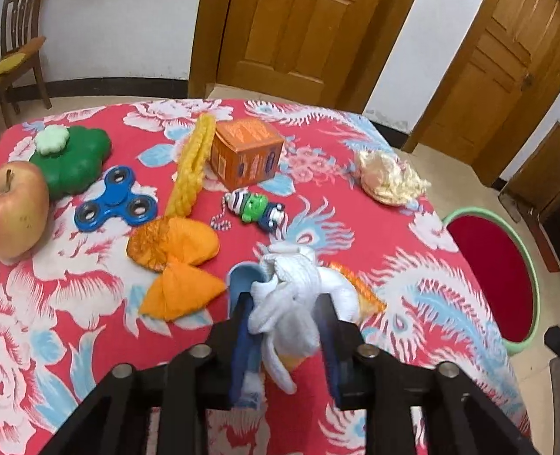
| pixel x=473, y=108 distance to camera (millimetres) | 1401 |
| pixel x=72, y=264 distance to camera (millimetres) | 152 |
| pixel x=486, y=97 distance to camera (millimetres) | 1305 |
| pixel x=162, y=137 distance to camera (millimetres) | 255 |
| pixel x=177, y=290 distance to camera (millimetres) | 151 |
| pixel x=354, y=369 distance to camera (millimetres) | 70 |
